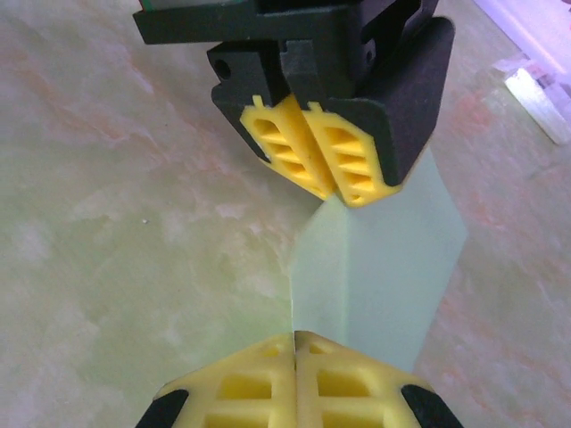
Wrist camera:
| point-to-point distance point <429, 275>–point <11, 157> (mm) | 213 |
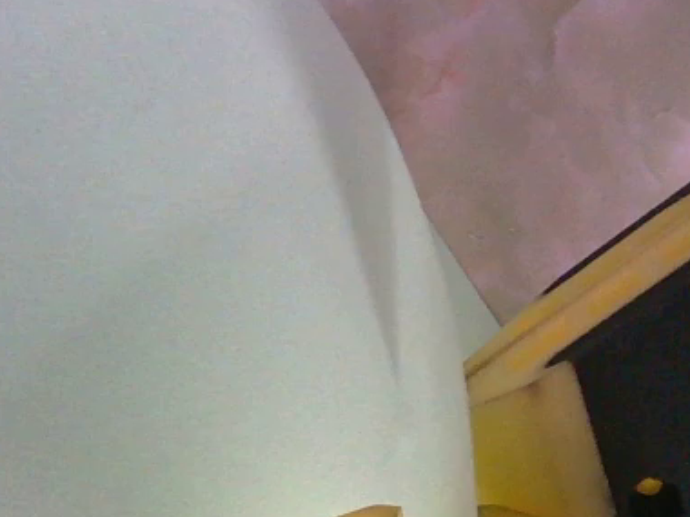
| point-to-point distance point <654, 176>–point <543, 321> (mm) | 96 |
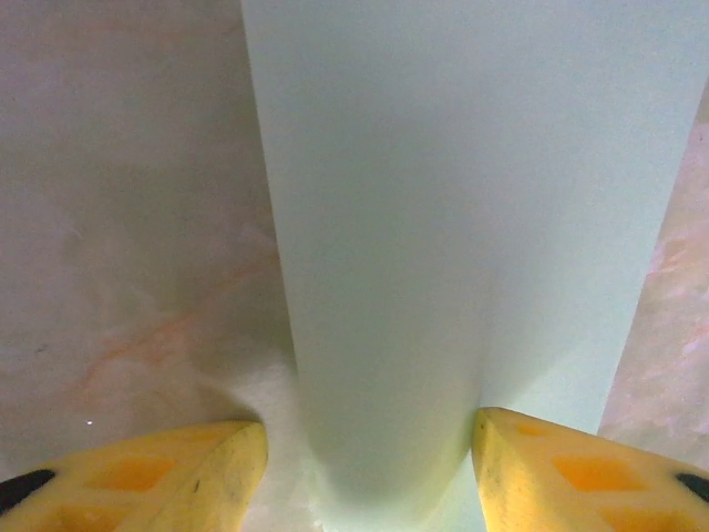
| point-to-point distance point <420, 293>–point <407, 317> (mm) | 6 |
